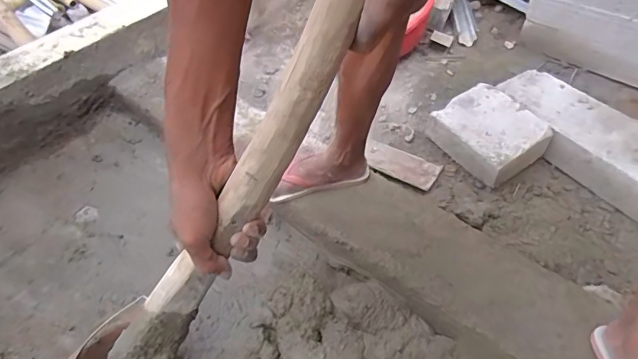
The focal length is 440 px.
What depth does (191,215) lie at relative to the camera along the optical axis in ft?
1.213

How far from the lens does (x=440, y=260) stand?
862mm

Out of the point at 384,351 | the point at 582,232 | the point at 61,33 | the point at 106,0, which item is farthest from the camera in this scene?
the point at 106,0

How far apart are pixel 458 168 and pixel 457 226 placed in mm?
255

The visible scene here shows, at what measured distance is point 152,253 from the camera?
3.292 feet

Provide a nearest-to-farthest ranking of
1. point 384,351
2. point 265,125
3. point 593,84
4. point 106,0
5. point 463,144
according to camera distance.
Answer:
point 265,125 → point 384,351 → point 463,144 → point 593,84 → point 106,0

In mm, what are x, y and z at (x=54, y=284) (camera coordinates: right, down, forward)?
(-569, 226, 951)

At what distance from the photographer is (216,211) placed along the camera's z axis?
0.383 m

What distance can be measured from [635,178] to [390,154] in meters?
0.551

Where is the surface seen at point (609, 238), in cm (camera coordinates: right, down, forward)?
(64.5, 13.1, 98.2)

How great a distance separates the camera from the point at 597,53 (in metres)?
1.354

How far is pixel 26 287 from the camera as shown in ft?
3.115

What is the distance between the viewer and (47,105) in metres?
1.163

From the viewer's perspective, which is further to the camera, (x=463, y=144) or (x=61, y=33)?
(x=61, y=33)

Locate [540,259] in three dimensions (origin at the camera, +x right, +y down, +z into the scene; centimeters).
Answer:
(46.1, 16.7, 92.2)

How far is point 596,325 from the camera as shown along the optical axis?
0.769m

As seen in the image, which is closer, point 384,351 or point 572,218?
point 384,351

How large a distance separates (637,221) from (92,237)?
1.270 meters

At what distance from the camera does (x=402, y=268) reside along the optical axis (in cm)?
85.5

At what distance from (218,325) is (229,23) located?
1.290 feet

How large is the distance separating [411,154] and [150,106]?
73.1cm

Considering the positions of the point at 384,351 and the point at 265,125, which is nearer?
the point at 265,125

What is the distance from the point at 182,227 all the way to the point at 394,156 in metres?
0.863
